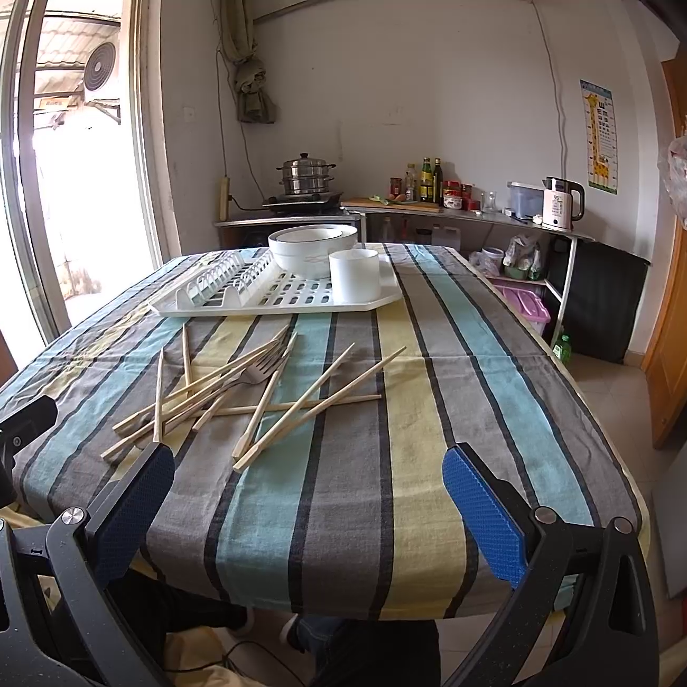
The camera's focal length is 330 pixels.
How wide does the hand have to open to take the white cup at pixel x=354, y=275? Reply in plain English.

The real width of the white cup at pixel x=354, y=275 is roughly 6.6 centimetres.

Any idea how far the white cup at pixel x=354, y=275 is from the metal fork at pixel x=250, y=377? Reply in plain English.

Straight-line distance, the white cup at pixel x=354, y=275 to the metal fork at pixel x=250, y=377: 19.5 centimetres.

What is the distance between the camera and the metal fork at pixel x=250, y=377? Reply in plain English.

The metal fork at pixel x=250, y=377 is at a depth of 30.9 centimetres.

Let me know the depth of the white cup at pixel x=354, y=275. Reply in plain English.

Seen from the camera, the white cup at pixel x=354, y=275 lies at a depth of 40.6 centimetres.

